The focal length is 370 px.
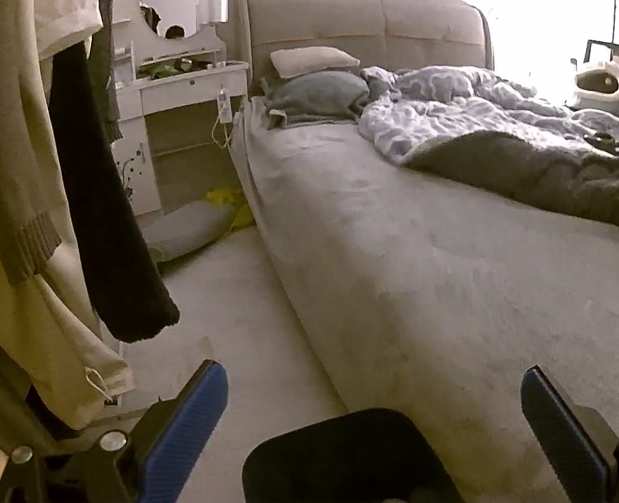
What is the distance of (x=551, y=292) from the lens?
344 mm

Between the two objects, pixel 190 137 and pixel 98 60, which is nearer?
pixel 98 60

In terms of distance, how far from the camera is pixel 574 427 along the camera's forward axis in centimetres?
6.5

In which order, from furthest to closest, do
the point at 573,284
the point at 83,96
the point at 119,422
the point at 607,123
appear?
the point at 607,123
the point at 119,422
the point at 83,96
the point at 573,284

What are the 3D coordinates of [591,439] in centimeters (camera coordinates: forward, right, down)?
(5.8, 6.3, 4.4)

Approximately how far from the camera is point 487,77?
159.0 cm

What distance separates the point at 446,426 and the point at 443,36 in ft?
6.937

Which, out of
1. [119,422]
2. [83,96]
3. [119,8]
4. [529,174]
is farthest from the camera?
[119,8]

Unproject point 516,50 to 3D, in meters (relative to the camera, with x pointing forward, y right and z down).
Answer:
(2.021, 1.385, -1.449)

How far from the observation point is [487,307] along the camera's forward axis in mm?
349

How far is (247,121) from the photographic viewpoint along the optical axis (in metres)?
1.436

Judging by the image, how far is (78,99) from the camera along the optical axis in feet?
1.364

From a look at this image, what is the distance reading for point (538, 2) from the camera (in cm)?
185.2

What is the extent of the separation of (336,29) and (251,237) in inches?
43.58

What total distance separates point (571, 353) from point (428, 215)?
31.8cm

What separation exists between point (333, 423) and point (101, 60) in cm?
97.3

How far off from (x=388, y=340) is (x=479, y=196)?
328 mm

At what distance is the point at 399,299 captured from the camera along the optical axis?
0.418 m

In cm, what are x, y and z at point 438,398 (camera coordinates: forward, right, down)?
(32.4, 12.2, 14.4)

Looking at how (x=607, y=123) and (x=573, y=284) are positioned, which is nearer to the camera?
(x=573, y=284)

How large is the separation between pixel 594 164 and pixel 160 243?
129.8 centimetres

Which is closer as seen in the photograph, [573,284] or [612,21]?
[573,284]

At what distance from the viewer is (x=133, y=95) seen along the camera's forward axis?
1.349 meters
